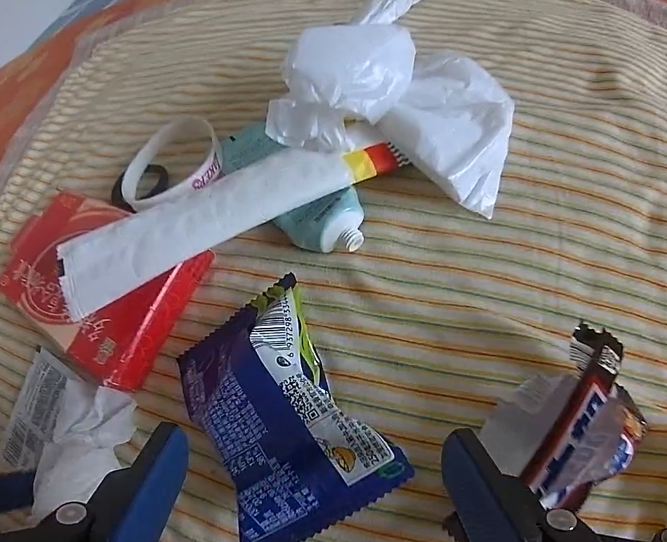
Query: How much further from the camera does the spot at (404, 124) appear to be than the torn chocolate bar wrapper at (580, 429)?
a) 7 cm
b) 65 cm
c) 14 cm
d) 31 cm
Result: a
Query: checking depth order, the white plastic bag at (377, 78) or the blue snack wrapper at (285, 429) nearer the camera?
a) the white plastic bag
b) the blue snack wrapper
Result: b
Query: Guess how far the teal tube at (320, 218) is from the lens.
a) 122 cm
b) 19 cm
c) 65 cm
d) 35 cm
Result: b
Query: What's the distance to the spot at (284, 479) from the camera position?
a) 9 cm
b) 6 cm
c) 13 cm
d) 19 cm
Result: c
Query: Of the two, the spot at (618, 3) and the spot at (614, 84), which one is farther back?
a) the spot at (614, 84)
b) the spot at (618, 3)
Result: b
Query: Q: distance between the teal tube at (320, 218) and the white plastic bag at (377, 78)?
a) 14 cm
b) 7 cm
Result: b
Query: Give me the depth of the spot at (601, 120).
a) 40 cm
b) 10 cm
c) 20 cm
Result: c
